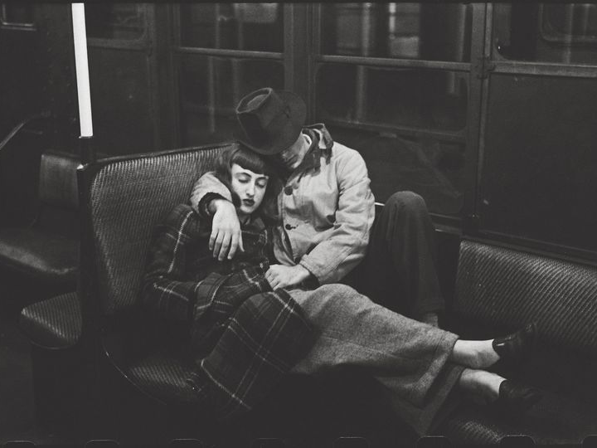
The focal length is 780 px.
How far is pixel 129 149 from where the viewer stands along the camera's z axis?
15.1 ft

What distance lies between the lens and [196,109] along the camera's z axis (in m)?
4.23

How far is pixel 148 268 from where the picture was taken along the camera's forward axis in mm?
2769

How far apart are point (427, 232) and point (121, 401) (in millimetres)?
1207

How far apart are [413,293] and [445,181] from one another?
67 centimetres

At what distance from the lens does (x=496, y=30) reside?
290 cm

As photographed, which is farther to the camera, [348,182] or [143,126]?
[143,126]

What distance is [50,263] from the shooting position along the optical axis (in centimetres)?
385

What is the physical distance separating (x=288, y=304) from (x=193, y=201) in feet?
2.00

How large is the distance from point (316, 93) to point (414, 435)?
1741 mm

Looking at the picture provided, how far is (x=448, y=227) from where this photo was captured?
3.20 metres

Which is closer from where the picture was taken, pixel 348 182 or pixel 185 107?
pixel 348 182

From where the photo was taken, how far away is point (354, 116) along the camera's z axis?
347 cm

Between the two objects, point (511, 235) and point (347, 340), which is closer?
point (347, 340)

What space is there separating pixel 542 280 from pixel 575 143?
20.1 inches

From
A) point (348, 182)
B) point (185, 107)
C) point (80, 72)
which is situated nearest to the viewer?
point (80, 72)

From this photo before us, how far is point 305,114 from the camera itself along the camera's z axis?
292cm

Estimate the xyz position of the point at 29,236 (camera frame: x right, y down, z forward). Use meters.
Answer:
(-1.47, 0.07, 4.29)

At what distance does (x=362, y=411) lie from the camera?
2.52 meters

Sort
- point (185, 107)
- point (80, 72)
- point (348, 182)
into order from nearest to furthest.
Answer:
point (80, 72)
point (348, 182)
point (185, 107)

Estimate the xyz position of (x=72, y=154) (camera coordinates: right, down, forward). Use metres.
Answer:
(-1.33, -0.41, 4.61)

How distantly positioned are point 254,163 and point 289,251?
363mm

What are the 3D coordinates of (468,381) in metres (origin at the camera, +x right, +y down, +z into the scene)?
(0.52, 0.48, 2.38)
